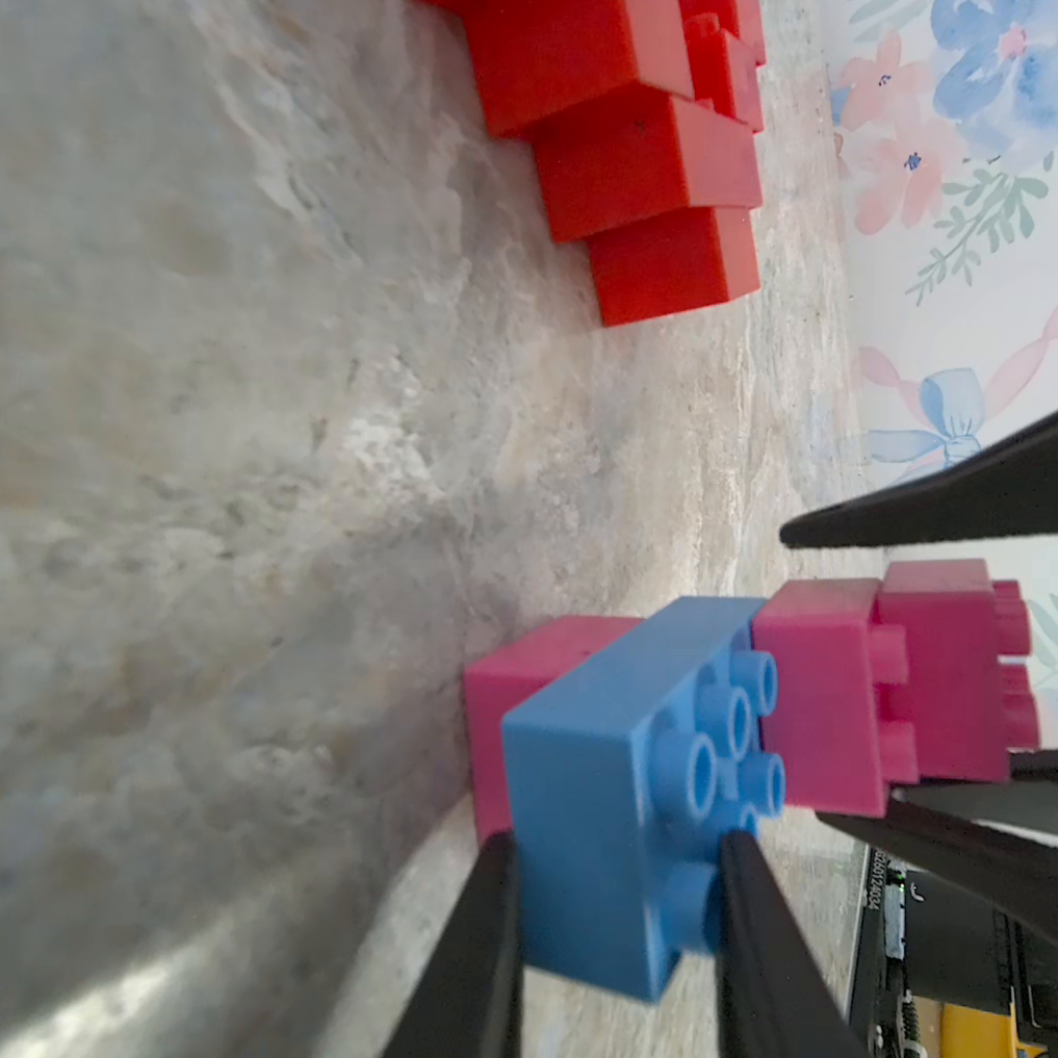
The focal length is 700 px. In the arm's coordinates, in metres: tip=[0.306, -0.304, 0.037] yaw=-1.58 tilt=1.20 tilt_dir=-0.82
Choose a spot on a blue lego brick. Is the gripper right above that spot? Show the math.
Blue lego brick: at (644, 770)
Spot straight below the gripper: (620, 858)
Error right in the picture ≈ -0.014 m, ignoring height (the point only appears right of the landing spot because of the viewpoint)
Error up in the picture ≈ 0.013 m
Picture right, in the arm's axes = (cos(yaw), sin(yaw)) = (cos(-1.58), sin(-1.58)) = (-0.009, -1.000)
Picture up, in the arm's axes = (-sin(yaw), cos(yaw)) = (1.000, -0.009)
Move = error right × picture right + error up × picture up = -0.014 × (-0.009, -1.000) + 0.013 × (1.000, -0.009) = (0.013, 0.014) m
Target = tip + move = (0.306, -0.304) + (0.013, 0.014) = (0.319, -0.290) m
Distance to move = √(0.013² + 0.014²) = 0.019 m
Lined up (within 0.02 m)? 0.019 < 0.02, so yes
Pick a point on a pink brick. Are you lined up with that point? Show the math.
Pink brick: at (533, 662)
Spot straight below the gripper: (620, 858)
Error right in the picture ≈ 0.005 m, ignoring height (the point only appears left of the landing spot because of the viewpoint)
Error up in the picture ≈ 0.024 m
Picture right, in the arm's axes = (cos(yaw), sin(yaw)) = (cos(-1.58), sin(-1.58)) = (-0.009, -1.000)
Picture up, in the arm's axes = (-sin(yaw), cos(yaw)) = (1.000, -0.009)
Move = error right × picture right + error up × picture up = 0.005 × (-0.009, -1.000) + 0.024 × (1.000, -0.009) = (0.024, -0.005) m
Target = tip + move = (0.306, -0.304) + (0.024, -0.005) = (0.330, -0.309) m
Distance to move = √(0.024² + (-0.005)²) = 0.025 m
Lined up (within 0.02 m)? 0.025 ≥ 0.02, so no
